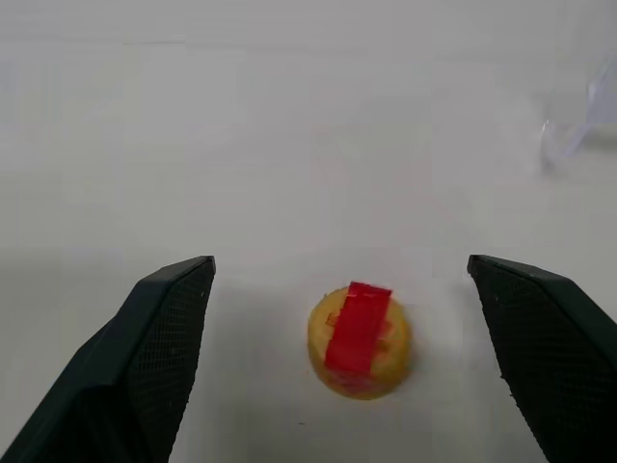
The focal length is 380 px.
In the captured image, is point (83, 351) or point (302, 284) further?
point (302, 284)

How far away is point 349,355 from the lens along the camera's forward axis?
0.095 metres

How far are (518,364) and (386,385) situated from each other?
33 millimetres

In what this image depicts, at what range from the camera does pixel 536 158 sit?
0.168 metres

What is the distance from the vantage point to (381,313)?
102mm

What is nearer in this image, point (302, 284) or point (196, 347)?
point (196, 347)

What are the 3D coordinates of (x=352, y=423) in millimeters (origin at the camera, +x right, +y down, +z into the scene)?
(13, 53, 101)

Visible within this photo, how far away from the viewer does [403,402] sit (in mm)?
103

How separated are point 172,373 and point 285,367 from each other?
44mm

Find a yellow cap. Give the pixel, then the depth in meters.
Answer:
(359, 340), 0.097 meters

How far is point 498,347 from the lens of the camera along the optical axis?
0.086 metres

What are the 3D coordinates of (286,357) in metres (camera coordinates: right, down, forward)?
(-0.005, 0.039, 0.111)

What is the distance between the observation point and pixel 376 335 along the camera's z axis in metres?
0.098

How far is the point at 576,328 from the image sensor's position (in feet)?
0.208

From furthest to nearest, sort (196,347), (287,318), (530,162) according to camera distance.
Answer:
1. (530,162)
2. (287,318)
3. (196,347)

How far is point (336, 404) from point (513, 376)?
4.6 cm

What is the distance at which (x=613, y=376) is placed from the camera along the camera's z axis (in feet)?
0.185

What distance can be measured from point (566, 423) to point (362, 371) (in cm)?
4.2
